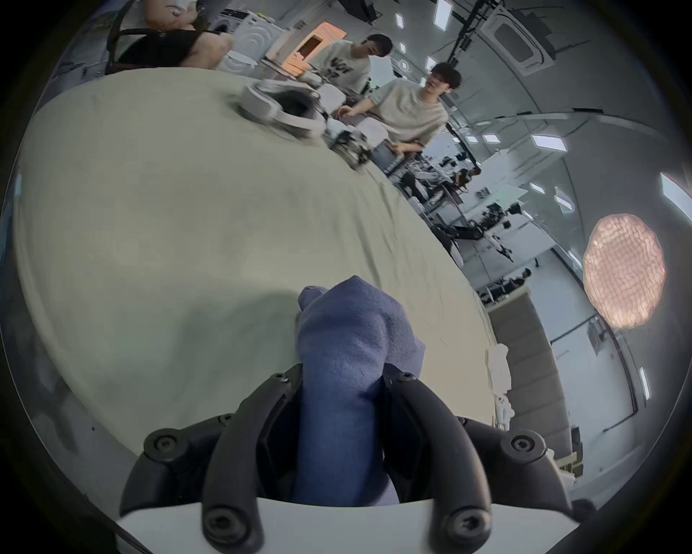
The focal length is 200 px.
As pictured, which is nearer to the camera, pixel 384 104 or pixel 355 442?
pixel 355 442

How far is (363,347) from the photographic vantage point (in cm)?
10.5

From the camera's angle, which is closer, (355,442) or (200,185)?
(355,442)

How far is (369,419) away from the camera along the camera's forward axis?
8.0 centimetres

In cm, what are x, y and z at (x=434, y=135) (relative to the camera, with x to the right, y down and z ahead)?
(60.1, -97.2, 109.4)

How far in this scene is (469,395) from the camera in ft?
1.415

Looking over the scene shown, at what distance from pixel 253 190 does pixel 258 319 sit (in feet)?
0.601

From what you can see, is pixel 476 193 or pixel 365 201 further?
pixel 476 193

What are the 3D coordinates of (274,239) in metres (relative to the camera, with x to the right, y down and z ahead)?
(-0.088, -0.047, 0.237)

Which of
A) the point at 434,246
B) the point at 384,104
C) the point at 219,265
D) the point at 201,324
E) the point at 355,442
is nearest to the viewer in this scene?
the point at 355,442

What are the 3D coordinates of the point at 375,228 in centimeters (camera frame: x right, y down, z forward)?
(6.8, -11.7, 47.0)

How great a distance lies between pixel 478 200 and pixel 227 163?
20.706ft

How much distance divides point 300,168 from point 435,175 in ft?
13.534

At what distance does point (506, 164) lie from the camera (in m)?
4.035

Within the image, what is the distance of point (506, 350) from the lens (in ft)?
2.393

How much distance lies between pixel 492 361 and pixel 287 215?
0.956 m

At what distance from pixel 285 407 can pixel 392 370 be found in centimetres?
5.8

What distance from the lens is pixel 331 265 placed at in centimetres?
28.9

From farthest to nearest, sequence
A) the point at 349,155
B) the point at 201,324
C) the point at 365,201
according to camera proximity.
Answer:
the point at 349,155
the point at 365,201
the point at 201,324

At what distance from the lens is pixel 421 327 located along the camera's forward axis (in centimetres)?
40.0

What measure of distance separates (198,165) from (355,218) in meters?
0.312

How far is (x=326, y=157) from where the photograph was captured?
50.0 cm

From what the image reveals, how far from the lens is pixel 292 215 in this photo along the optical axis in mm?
283
